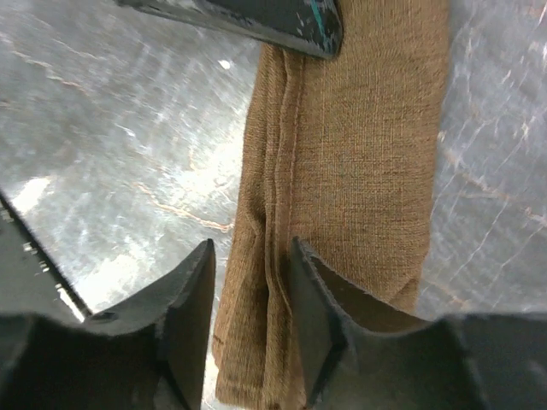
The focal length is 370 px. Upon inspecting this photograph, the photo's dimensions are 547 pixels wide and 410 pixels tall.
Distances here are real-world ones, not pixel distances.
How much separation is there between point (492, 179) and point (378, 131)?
2.15 inches

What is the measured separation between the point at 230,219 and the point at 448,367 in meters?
0.16

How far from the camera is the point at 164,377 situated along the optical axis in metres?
0.07

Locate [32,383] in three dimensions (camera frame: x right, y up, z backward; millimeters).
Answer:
(-23, -17, -33)

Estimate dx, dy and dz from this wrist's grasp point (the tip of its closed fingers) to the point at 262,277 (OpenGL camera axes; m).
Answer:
(0.003, -0.016, -0.020)

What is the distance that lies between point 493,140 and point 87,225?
0.704 feet

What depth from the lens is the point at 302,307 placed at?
11.5 cm

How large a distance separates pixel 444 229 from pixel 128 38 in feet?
0.60

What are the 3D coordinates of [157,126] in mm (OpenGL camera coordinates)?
(-62, 42, -195)

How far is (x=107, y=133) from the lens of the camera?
0.20 m

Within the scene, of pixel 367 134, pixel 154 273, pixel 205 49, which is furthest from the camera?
pixel 154 273

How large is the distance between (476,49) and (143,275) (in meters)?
0.20

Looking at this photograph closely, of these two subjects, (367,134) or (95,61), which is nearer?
(367,134)

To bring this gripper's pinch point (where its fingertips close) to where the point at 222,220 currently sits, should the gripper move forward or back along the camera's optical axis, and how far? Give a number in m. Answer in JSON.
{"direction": "forward", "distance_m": 0.044}

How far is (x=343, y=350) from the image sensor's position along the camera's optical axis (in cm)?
6.3

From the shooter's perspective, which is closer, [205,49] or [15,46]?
[205,49]

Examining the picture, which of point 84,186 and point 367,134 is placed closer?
point 367,134

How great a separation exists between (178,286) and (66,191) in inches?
6.25

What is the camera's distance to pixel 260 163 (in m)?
0.17

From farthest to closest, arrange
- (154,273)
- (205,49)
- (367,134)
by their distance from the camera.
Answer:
(154,273) > (205,49) > (367,134)

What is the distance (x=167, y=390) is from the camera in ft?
0.23

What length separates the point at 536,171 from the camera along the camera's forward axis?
0.16 metres

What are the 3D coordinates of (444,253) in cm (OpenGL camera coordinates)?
(7.7, -2.2, -17.0)

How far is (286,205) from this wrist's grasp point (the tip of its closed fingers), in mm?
27

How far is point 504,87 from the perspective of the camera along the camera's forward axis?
0.16m

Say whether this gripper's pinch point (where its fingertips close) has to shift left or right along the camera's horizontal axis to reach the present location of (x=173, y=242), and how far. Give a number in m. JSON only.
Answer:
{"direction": "left", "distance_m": 0.047}

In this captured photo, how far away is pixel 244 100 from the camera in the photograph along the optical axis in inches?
7.18
